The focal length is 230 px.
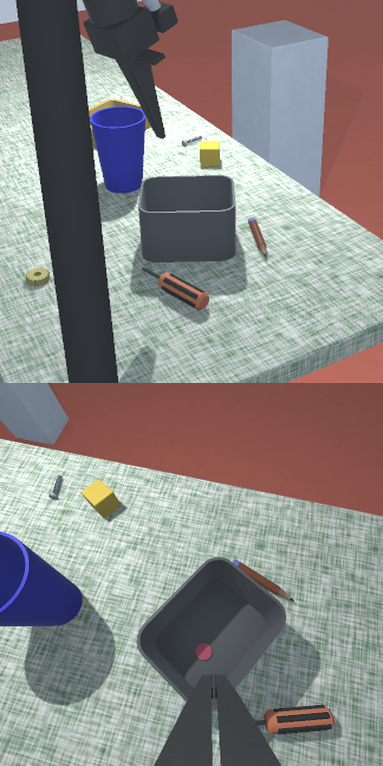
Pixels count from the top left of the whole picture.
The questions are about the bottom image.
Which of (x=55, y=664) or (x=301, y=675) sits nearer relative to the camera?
(x=301, y=675)

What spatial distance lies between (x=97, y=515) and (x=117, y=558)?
0.079m

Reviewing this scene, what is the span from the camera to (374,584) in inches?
11.60

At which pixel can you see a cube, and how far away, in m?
[101,498], 0.328 m

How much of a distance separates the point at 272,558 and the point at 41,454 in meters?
0.405

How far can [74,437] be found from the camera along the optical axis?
5.291ft

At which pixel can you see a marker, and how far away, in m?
(262, 580), 0.296 m

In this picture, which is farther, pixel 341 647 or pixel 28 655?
pixel 28 655

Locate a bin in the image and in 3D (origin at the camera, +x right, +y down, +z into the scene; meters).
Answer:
[214,622], at (0.030, 0.060, 0.292)

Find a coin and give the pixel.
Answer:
(203,651)

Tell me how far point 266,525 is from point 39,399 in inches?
68.75

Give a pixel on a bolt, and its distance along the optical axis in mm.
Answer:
(56, 488), 368 mm

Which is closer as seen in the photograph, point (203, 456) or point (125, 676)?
point (125, 676)

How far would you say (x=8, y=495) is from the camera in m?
0.378

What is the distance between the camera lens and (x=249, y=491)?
354 mm

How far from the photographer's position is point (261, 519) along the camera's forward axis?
1.107 feet

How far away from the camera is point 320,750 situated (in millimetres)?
243

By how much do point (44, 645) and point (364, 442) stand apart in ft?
6.573

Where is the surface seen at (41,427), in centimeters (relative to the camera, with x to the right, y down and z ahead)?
(-89.2, -88.6, 148.2)

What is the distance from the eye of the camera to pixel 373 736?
243 mm

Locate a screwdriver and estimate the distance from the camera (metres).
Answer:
(298, 719), 0.234 metres

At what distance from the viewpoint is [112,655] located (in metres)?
0.292

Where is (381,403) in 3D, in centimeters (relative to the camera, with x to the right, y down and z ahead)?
(135.2, -121.4, 155.9)
